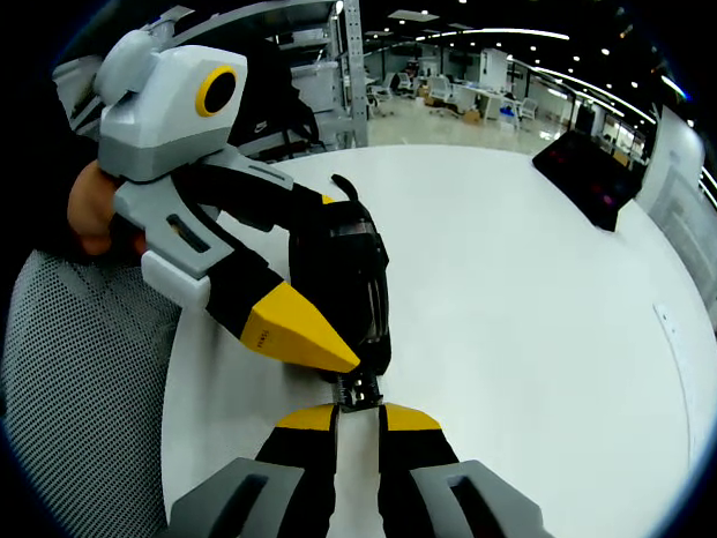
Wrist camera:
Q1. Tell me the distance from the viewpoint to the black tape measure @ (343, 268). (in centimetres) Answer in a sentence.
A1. Relative to the camera, the black tape measure @ (343, 268) sits at a depth of 10.7 centimetres.

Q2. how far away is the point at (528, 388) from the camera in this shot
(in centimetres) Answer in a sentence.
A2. The camera sees the point at (528, 388) at a depth of 12.5 centimetres.

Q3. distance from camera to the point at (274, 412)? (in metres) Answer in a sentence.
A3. Measured from the camera, the point at (274, 412) is 0.130 metres away.

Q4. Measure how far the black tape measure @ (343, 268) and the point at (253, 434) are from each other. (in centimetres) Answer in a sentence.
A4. Measured point to point, the black tape measure @ (343, 268) and the point at (253, 434) are 12.1 centimetres apart.

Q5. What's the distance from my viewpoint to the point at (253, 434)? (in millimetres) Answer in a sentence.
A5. Measured from the camera, the point at (253, 434) is 119 millimetres away.

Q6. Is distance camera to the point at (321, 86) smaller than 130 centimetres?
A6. yes

